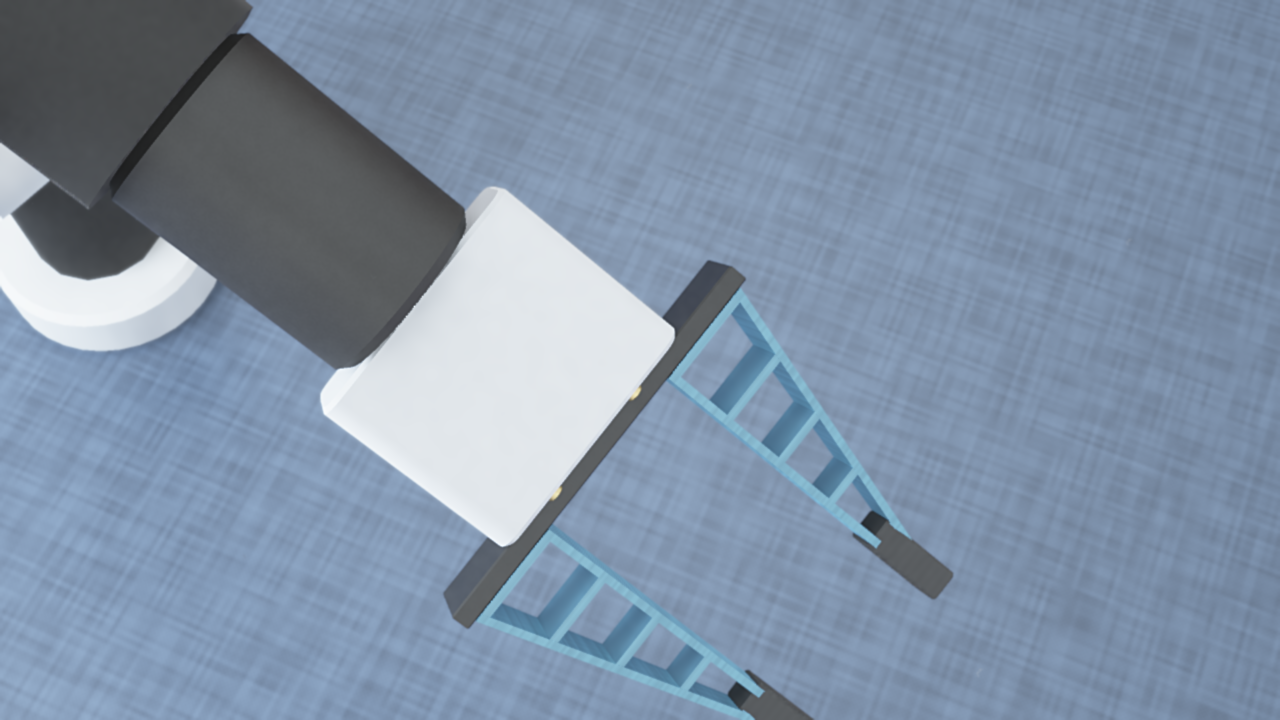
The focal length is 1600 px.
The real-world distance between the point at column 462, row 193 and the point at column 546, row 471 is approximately 45cm.
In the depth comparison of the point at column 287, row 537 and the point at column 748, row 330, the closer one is the point at column 748, row 330.
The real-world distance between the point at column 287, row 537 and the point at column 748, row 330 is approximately 39cm.
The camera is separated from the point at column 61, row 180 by 39cm.
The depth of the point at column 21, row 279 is 79cm.
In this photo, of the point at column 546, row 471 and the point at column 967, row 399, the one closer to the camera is the point at column 546, row 471.
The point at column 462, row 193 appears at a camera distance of 85cm.
